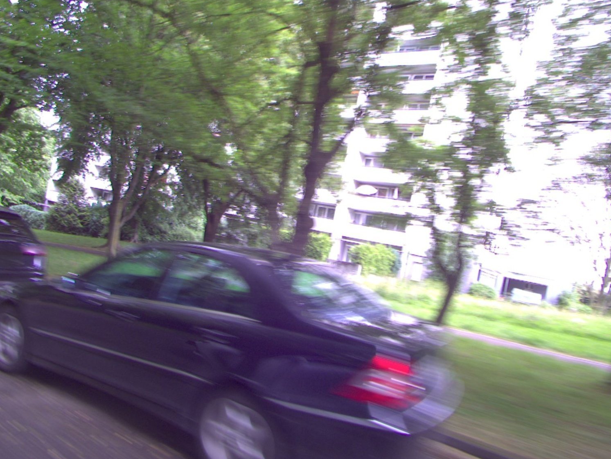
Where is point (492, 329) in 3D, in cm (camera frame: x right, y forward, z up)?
(539, 1120, -277)

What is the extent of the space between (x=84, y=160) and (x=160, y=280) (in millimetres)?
31512

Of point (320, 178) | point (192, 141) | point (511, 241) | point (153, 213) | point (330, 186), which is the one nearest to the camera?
point (320, 178)

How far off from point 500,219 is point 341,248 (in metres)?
31.0

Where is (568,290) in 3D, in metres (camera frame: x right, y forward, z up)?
(26.39, 38.49, -5.84)

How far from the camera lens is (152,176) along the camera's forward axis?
2907 cm

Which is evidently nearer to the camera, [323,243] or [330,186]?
[330,186]

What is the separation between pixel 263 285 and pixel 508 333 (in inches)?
402

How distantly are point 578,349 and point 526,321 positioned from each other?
115 inches

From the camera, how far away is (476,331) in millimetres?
10808

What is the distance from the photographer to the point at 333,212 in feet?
130

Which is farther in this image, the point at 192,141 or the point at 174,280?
the point at 192,141

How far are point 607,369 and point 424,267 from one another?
2031 centimetres

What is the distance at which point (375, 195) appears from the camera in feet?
126

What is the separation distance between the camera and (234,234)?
60.7 feet

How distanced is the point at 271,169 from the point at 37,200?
54160 millimetres

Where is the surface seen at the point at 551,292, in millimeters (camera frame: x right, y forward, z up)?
(25134, 39280, -6130)

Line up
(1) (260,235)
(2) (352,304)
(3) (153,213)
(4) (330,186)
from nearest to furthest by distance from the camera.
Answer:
(2) (352,304)
(4) (330,186)
(1) (260,235)
(3) (153,213)

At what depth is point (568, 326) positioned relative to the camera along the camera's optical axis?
12.3m

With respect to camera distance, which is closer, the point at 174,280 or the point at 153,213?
the point at 174,280

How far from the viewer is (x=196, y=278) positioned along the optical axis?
15.6 feet

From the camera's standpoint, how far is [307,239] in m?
5.66

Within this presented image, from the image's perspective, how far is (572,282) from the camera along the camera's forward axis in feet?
126
